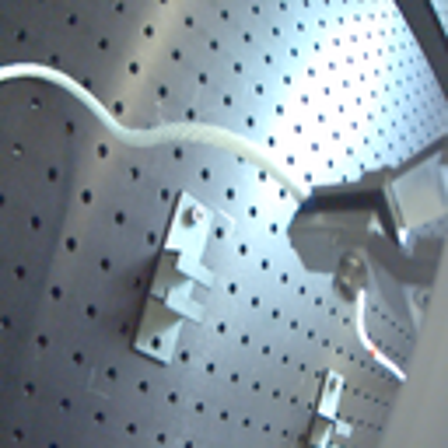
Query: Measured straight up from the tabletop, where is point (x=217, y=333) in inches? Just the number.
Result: 0.0
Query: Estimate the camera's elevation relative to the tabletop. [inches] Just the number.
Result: 8.9
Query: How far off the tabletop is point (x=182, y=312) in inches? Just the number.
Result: 1.1
